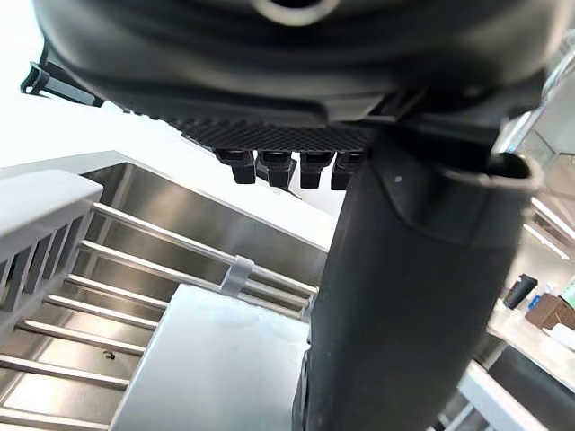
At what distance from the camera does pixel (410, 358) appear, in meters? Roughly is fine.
Looks like 0.05 m.
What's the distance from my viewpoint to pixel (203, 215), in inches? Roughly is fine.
Close to 13 in.
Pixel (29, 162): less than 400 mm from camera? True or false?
True
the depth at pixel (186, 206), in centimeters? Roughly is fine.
About 33 cm from the camera.
